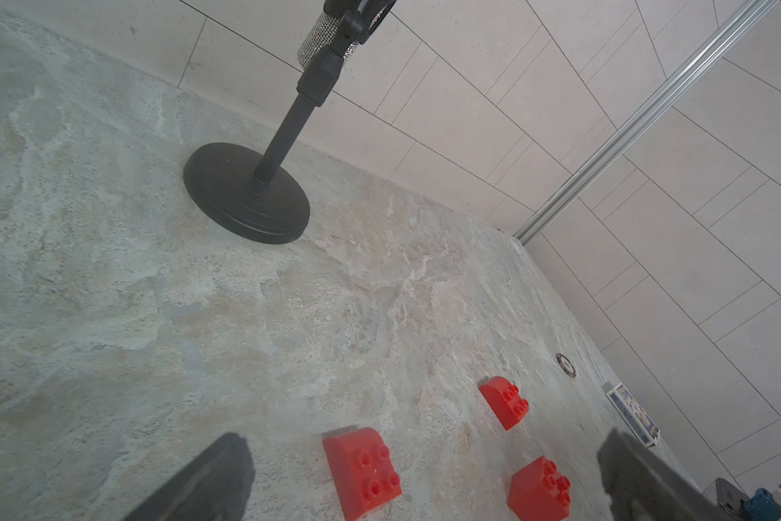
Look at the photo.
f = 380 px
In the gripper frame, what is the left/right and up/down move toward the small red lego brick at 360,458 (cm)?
Left by 4.1 cm, then down by 12.4 cm
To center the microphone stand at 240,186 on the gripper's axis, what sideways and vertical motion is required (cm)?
Left by 16.0 cm, then down by 2.6 cm
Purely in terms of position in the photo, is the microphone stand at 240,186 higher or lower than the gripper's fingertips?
Higher
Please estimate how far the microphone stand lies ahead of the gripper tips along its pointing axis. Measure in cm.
Roughly 23.4 cm
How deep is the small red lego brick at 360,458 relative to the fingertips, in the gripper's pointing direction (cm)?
Roughly 7.8 cm
